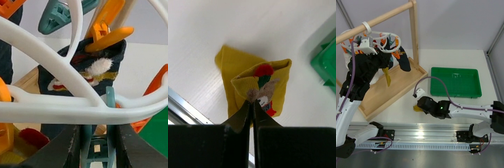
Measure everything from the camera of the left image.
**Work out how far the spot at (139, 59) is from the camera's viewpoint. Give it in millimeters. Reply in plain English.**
In this image, the depth of the spot at (139, 59) is roughly 837 mm.

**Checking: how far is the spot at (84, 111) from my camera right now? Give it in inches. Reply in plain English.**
The distance from the camera to the spot at (84, 111) is 4.1 in.

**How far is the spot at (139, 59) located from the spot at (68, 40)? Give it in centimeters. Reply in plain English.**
The spot at (139, 59) and the spot at (68, 40) sit about 23.0 cm from each other.

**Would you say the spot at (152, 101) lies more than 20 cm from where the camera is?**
Nope.

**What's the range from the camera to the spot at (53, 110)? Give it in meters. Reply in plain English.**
From where the picture was taken, the spot at (53, 110) is about 0.098 m away.

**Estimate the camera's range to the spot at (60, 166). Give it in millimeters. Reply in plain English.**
The spot at (60, 166) is at a depth of 79 mm.

